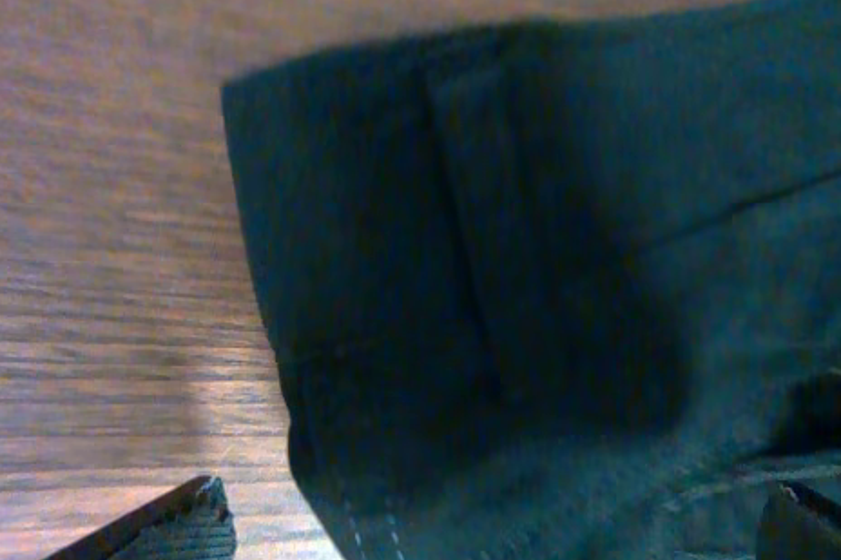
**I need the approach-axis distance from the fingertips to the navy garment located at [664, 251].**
61 mm

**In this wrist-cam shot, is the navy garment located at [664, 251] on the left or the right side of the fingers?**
right

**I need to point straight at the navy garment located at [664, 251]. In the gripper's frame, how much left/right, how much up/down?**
right by 40 mm and up by 22 mm

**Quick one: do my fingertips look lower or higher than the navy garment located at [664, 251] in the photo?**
lower

